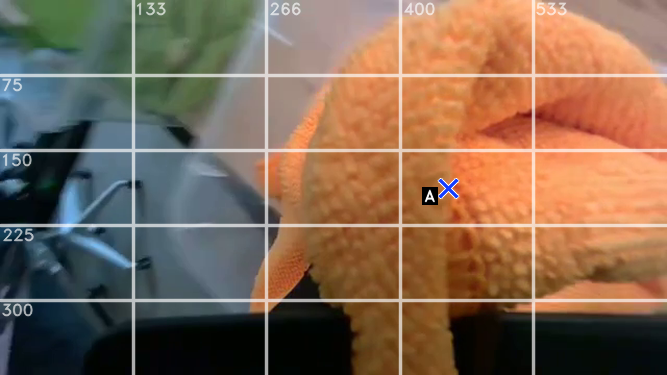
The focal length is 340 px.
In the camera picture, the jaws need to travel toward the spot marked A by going up.
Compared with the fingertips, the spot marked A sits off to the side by 1 centimetre to the right.
